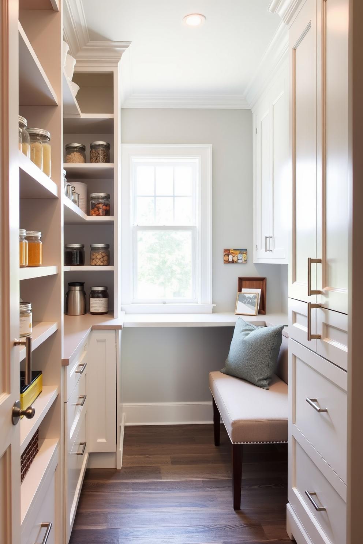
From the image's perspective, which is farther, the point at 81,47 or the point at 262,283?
the point at 262,283

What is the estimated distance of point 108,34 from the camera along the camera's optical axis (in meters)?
2.21

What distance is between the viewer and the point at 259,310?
118 inches

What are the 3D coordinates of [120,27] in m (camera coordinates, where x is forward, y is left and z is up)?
(2.12, 0.36, 1.42)

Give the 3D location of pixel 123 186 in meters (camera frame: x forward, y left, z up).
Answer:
(2.95, 0.47, 0.69)

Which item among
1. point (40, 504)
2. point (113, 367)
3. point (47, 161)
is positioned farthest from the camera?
point (113, 367)

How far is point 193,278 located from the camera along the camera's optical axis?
121 inches

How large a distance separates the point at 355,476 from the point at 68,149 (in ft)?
7.83

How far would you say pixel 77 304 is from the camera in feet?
8.47

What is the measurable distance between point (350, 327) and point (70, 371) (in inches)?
44.9

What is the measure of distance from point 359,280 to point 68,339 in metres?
1.35

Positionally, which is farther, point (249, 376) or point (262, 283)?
point (262, 283)

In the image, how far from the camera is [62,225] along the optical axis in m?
1.49

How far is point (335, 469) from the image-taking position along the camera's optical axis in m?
1.24

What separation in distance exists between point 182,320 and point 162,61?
1778mm

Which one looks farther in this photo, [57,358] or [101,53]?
[101,53]

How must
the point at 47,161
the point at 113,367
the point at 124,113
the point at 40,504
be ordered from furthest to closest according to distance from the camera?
the point at 124,113 > the point at 113,367 > the point at 47,161 > the point at 40,504

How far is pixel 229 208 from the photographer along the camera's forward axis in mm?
3033

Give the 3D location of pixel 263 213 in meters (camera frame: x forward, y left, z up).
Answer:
(2.78, -0.62, 0.44)

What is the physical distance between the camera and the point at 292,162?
164 centimetres

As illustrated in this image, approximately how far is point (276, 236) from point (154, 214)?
1.08m

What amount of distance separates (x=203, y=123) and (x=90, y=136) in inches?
36.0

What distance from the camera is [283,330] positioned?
232 centimetres
